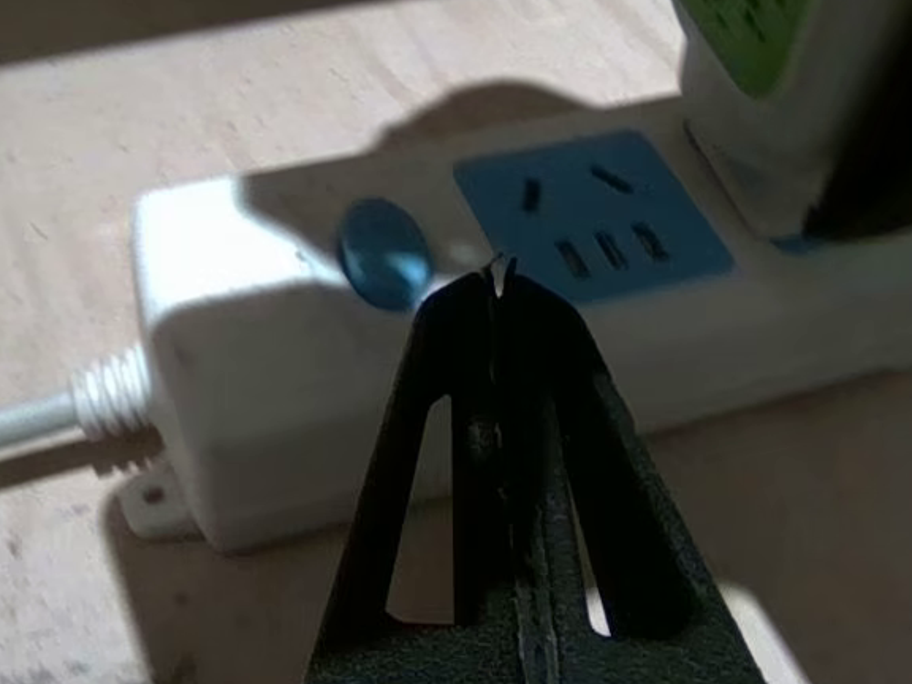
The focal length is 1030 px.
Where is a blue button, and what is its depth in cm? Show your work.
Position in the image: (383, 252)
Edges: (345, 275), (423, 236)
Apparent size = √((423 - 345)² + (275 - 236)²) = 87 px
Real size ≈ 1.2 cm
Distance = focal length · real size / apparent size = 1030 · 1.2 / 87 = 14.2 cm
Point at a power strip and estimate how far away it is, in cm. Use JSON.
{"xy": [293, 257], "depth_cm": 13.8}
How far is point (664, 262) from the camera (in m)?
0.143
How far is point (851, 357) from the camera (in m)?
0.158
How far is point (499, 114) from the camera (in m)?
0.213
